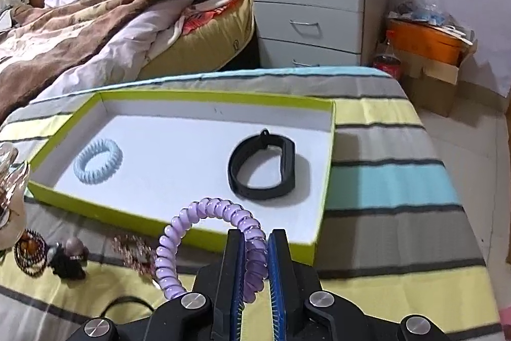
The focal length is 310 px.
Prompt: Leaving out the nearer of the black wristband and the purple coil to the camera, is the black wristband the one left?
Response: yes

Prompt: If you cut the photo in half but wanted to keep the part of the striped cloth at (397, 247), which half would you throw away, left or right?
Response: left

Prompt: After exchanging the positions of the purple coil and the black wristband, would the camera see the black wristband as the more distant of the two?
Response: no

